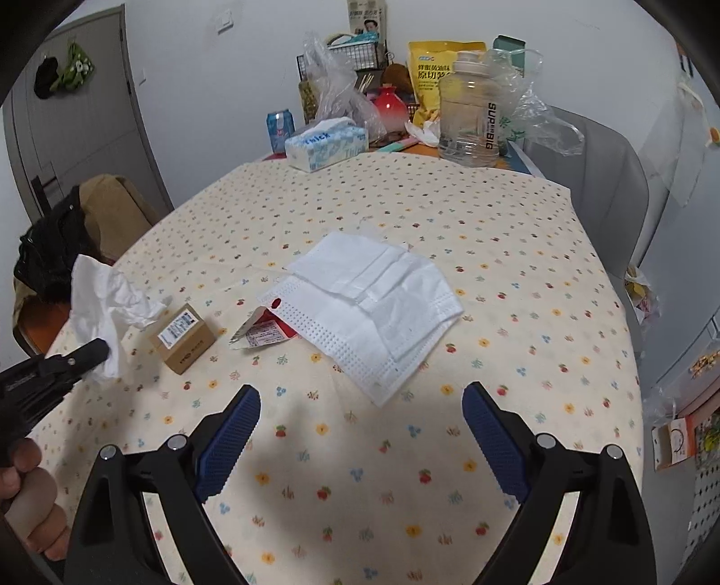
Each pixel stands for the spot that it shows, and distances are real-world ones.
Pixel column 545, row 123 and pixel column 421, row 160: distance? -> 273 mm
From pixel column 426, row 140, how far is pixel column 293, row 478? -> 663 mm
For this image, determine the depth of pixel column 254, row 99. -> 840 mm
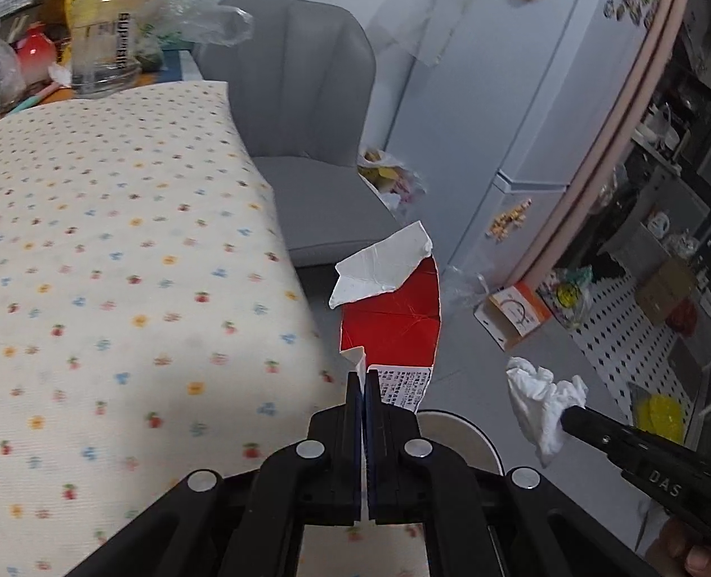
Pixel column 492, row 73 and pixel column 627, row 166: distance? -> 965 mm
From pixel column 612, row 390, how far is pixel column 387, row 479? -> 1727 mm
For this image, determine the depth of pixel column 612, row 390. -> 1241 mm
